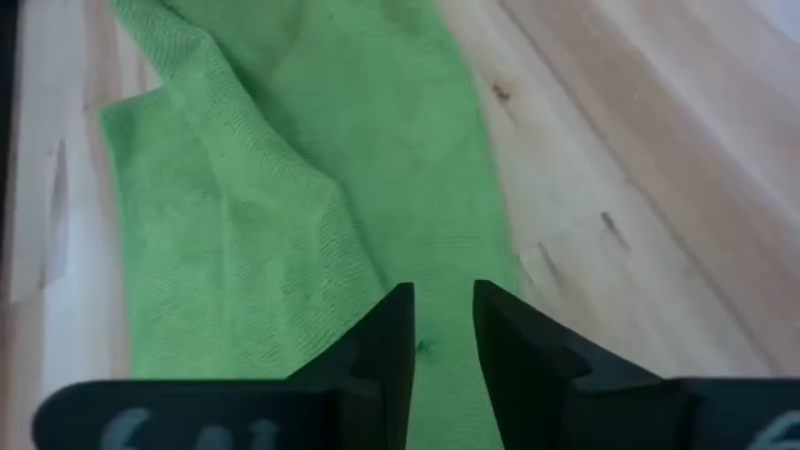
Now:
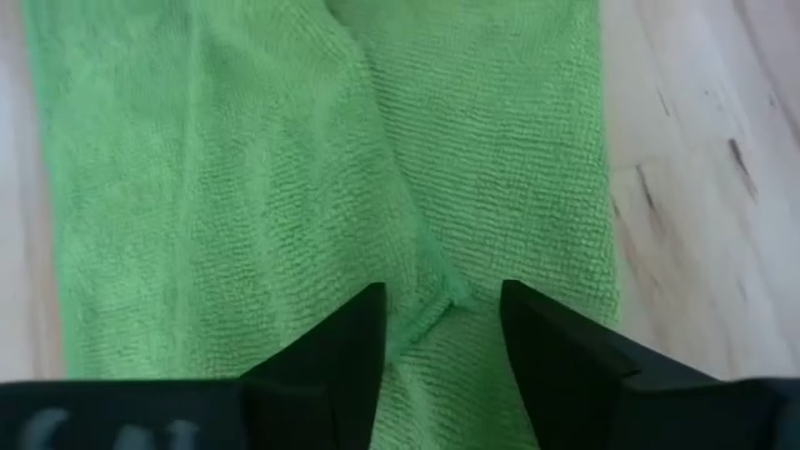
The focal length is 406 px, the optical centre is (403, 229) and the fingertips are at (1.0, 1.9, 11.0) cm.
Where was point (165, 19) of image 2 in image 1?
[206, 193]
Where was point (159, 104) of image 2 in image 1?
[202, 252]
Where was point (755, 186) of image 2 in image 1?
[628, 244]
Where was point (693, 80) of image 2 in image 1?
[567, 174]
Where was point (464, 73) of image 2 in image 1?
[402, 194]
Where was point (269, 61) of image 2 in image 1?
[276, 205]
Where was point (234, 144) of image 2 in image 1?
[257, 265]
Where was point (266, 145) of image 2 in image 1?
[279, 261]
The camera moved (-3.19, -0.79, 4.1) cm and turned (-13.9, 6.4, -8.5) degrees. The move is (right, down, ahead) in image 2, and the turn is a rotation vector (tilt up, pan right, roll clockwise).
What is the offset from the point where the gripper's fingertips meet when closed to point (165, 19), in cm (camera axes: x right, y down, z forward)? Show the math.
Match in image 1: (206, 193)
Lens distortion: small
Corrected for the turn = (206, 193) rotated by (13.9, -6.4, 8.5) degrees = (148, 47)
Parallax in y = 47 − 19 = 28 px
Pixels from centre = 47 − 229 = -182 px
Depth = (focal length × move down − pixels from centre × move ahead) ÷ parallax = (406 × (-0.79) − (-182) × 4.1) ÷ 28 = (-320.74 − (-746.2)) ÷ 28 = 425.46 ÷ 28 = 15.2 cm
Right of the camera ≈ -9.0 cm
Down from the camera ≈ -8.0 cm
Offset = (right, down, depth) − fingertips = (-9.0, -8.0, 15.2) − (1.0, 1.9, 11.0) = (-10.0, -9.9, 4.2) cm
Would the fingertips close on that exact spot? no
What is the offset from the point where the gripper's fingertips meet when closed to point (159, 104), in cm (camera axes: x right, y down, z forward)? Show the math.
Match in image 1: (202, 252)
Lens distortion: small
Corrected for the turn = (202, 252) rotated by (13.9, -6.4, 8.5) degrees = (142, 114)
Parallax in x = 142 − 159 = -17 px
Pixels from centre = 142 − 403 = -261 px
Depth = (focal length × move right − pixels from centre × move ahead) ÷ parallax = (406 × (-3.19) − (-261) × 4.1) ÷ (-17) = (-1295.14 − (-1070.1)) ÷ (-17) = -225.04 ÷ (-17) = 13.2 cm
Right of the camera = (x − centre x) × depth ÷ focal length = (159 − 403) × 13.2 ÷ 406 = -7.9 cm
Down from the camera = (y − centre y) × depth ÷ focal length = (104 − 229) × 13.2 ÷ 406 = -4.1 cm
Offset = (right, down, depth) − fingertips = (-7.9, -4.1, 13.2) − (1.0, 1.9, 11.0) = (-8.9, -6.0, 2.2) cm
Would the fingertips close on that exact spot? no
